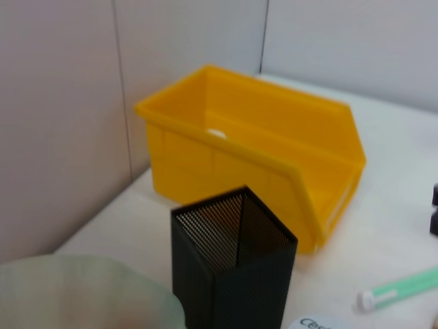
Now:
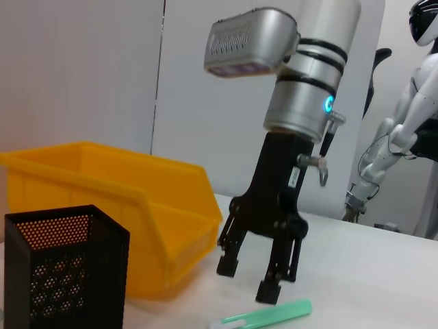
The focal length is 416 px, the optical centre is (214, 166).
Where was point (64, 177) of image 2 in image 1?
[206, 137]
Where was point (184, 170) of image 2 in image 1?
[326, 108]
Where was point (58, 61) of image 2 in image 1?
out of view
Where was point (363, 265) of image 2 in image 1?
out of view
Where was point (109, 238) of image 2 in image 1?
[280, 250]
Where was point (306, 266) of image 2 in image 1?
out of view
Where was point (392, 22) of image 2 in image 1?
out of view
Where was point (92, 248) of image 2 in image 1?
[264, 262]
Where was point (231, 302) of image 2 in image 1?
[377, 257]
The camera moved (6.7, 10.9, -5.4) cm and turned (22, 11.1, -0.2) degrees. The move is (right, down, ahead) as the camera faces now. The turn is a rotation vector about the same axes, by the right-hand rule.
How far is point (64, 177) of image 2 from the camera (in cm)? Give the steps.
In image 1: (206, 137)
Lens distortion: small
With the camera's turn undone = (206, 137) rotated by (-22, -11.1, 0.2) degrees = (120, 303)
Parallax in y = 303 - 177 = 126 px
Pixels from centre = 303 - 166 = 137 px
Depth = (focal length · move down - pixels from centre · move ahead) / parallax = (416 · 10.9 - 137 · (-5.4)) / 126 = (4534.4 - (-739.8)) / 126 = 5274.2 / 126 = 41.9 cm
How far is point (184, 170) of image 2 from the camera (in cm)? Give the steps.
In image 1: (326, 108)
Lens distortion: small
With the camera's turn undone = (326, 108) rotated by (-22, -11.1, 0.2) degrees = (243, 270)
Parallax in y = 270 - 170 = 100 px
Pixels from centre = 270 - 166 = 104 px
Depth = (focal length · move down - pixels from centre · move ahead) / parallax = (416 · 10.9 - 104 · (-5.4)) / 100 = (4534.4 - (-561.6)) / 100 = 5096 / 100 = 51.0 cm
